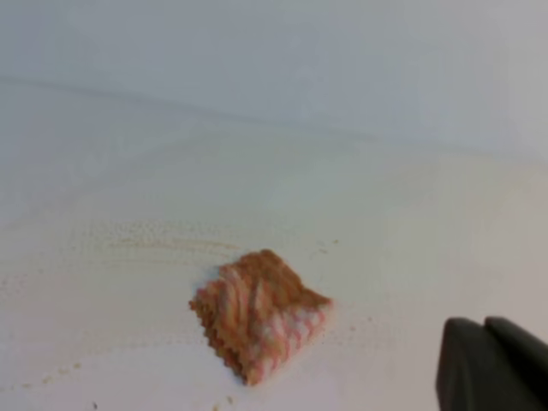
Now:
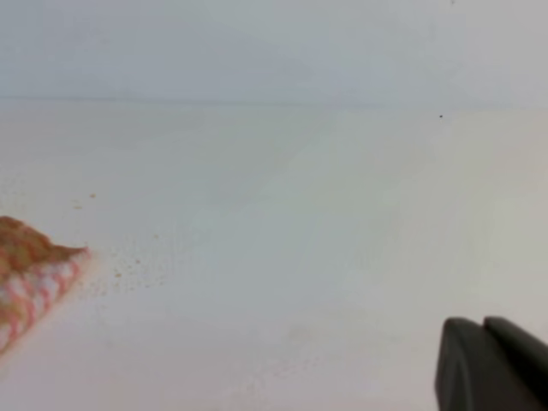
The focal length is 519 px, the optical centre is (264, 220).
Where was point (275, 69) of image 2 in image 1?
[527, 129]
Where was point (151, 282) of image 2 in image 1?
[379, 342]
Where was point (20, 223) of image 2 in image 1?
[280, 261]
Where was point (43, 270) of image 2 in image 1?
[297, 313]
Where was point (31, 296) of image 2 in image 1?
[288, 336]
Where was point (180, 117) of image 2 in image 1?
[419, 165]
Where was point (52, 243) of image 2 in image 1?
[303, 285]
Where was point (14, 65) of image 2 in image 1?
[283, 99]
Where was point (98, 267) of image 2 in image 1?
[337, 317]
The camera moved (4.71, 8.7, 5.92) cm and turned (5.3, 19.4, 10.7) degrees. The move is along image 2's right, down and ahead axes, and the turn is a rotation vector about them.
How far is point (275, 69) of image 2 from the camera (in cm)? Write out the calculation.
Match in image 1: (527, 129)
Lens distortion: small
Corrected for the turn = (527, 129) rotated by (-5.3, -19.4, -10.7) degrees = (317, 158)
Parallax in y = 158 - 69 = 89 px
Pixels from centre = 158 - 220 = -62 px
Depth = (focal length × move down - pixels from centre × move ahead) / parallax = (519 × 8.7 - (-62) × 5.92) / 89 = (4515.3 - (-367.04)) / 89 = 4882.34 / 89 = 54.9 cm
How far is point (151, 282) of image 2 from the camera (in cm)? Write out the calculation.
Match in image 1: (379, 342)
Lens distortion: small
Corrected for the turn = (379, 342) rotated by (-5.3, -19.4, -10.7) degrees = (228, 383)
Parallax in y = 383 - 282 = 101 px
Pixels from centre = 383 - 220 = 163 px
Depth = (focal length × move down - pixels from centre × move ahead) / parallax = (519 × 8.7 - 163 × 5.92) / 101 = (4515.3 - 964.96) / 101 = 3550.34 / 101 = 35.2 cm
